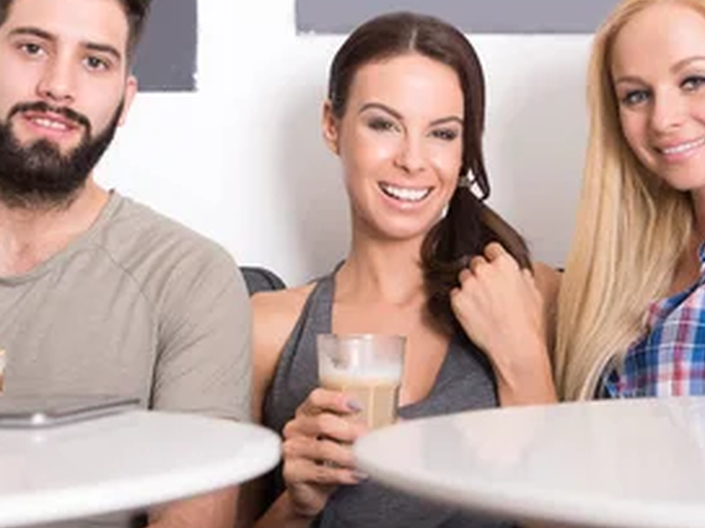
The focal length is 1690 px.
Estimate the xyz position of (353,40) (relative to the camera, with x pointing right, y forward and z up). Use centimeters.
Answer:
(0, 233, 31)

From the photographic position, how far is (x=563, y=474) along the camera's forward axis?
105cm

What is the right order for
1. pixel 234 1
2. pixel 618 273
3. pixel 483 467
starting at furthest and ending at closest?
pixel 234 1
pixel 618 273
pixel 483 467

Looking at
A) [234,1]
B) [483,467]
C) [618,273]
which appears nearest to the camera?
[483,467]

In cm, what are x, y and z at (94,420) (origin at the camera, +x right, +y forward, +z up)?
(-21, 137, -13)

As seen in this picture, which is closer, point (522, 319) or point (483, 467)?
point (483, 467)

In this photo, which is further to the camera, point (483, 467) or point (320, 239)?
point (320, 239)

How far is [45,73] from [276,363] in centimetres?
49

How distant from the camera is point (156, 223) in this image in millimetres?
2189

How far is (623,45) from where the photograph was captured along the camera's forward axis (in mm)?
2122

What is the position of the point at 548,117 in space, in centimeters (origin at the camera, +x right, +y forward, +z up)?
(30, 262, 23)

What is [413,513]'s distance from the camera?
6.95 ft

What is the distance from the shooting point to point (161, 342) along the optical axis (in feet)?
6.82

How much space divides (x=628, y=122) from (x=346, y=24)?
0.60 m

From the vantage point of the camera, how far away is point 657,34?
6.82 ft

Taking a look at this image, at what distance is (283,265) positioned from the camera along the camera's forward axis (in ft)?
8.51

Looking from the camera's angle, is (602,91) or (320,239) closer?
(602,91)

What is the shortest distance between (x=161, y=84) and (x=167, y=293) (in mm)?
564

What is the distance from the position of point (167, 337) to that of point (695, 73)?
0.72 meters

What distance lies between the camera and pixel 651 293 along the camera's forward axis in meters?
2.11

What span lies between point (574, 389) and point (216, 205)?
701 mm

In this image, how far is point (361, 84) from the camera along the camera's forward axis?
2.29m

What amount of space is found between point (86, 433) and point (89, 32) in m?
1.04
